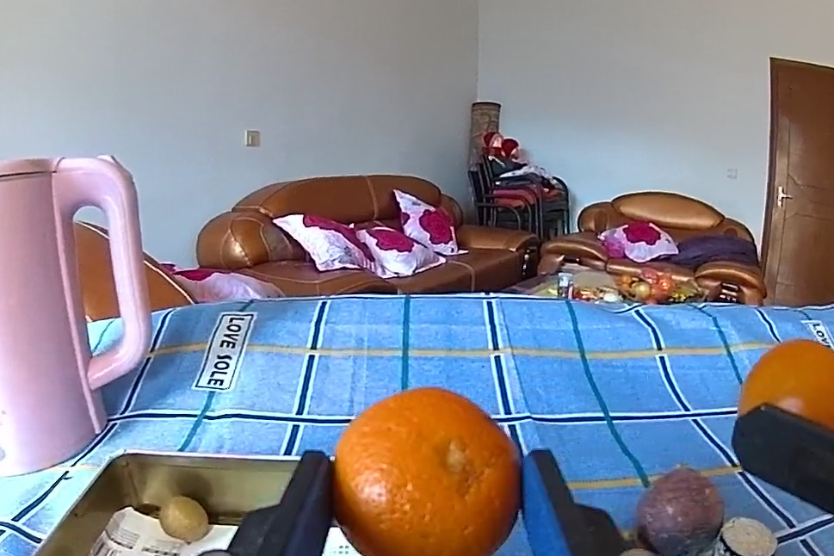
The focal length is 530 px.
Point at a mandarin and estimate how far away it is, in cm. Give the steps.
Pixel: (424, 497)
Endpoints: (335, 483), (519, 483)
Size in the image = 519 - 335 = 184 px
Actual size: about 4.0 cm
Distance = focal length * actual size / size in the image = 530 * 4.0 / 184 = 11.5 cm
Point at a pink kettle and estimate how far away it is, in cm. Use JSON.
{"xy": [18, 377], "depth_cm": 27.7}
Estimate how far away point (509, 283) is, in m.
3.207
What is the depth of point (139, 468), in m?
0.253
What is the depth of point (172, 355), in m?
0.427
